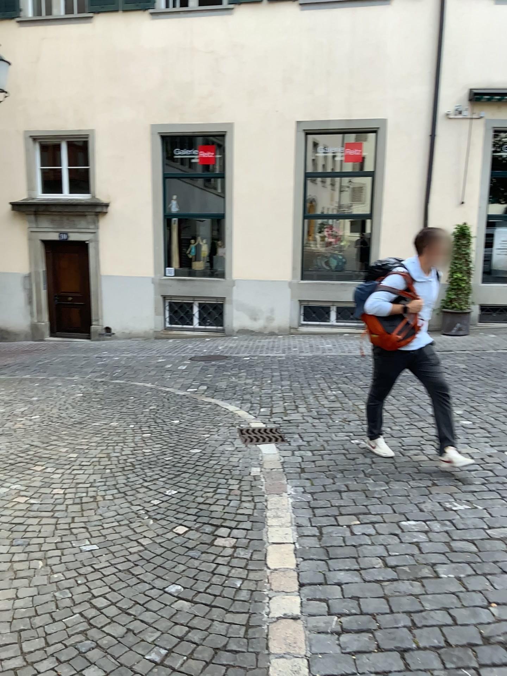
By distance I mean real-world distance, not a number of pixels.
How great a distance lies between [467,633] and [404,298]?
7.42 ft

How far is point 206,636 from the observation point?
7.27ft

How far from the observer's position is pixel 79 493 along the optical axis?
359cm

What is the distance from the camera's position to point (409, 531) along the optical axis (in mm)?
3061

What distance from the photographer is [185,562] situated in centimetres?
276

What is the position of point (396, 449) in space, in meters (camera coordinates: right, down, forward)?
(1.10, 0.88, 4.38)

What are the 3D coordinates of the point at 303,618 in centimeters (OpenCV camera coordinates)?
(20, 116, 231)

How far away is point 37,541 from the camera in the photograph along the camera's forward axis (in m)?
2.95

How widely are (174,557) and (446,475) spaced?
6.59 feet

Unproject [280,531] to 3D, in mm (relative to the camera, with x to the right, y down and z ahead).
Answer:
(140, 1079, 3111)

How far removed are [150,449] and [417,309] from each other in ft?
7.68

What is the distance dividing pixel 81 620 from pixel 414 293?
288 centimetres

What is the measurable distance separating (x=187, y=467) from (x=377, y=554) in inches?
67.8

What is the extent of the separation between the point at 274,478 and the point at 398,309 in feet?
4.80

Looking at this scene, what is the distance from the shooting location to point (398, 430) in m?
4.82

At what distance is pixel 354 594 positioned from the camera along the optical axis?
2.47 metres

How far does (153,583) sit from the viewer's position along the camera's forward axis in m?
2.57

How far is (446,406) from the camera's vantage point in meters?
4.06
